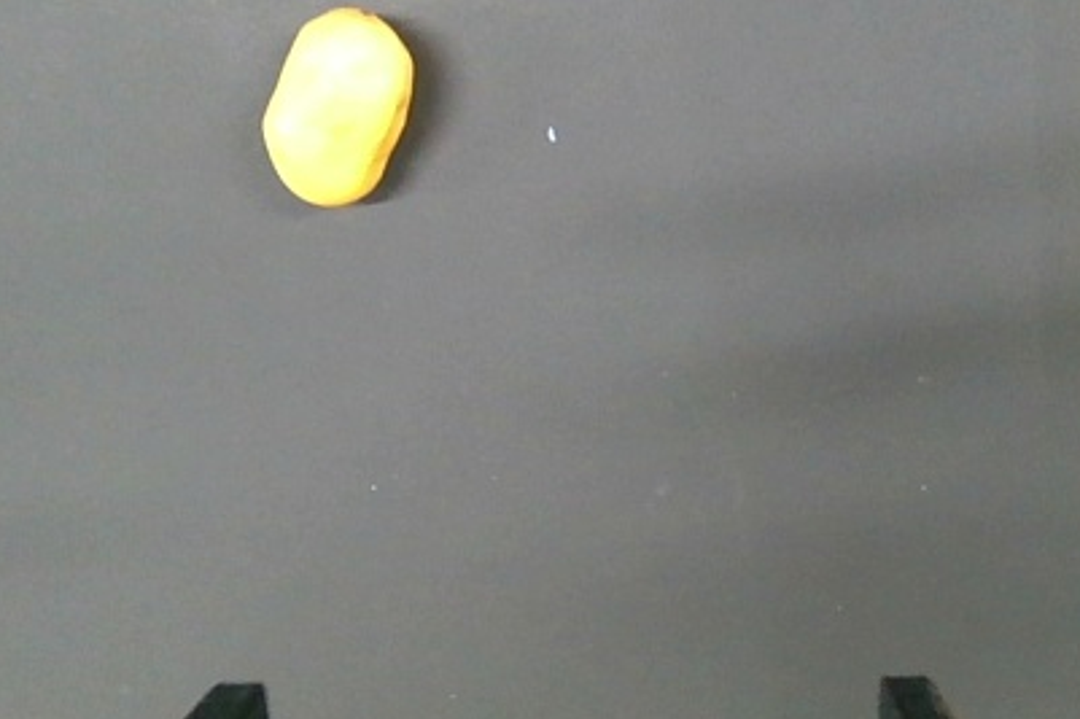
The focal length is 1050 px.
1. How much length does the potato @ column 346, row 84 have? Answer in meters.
0.091 m
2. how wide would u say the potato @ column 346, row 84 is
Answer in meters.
0.057 m
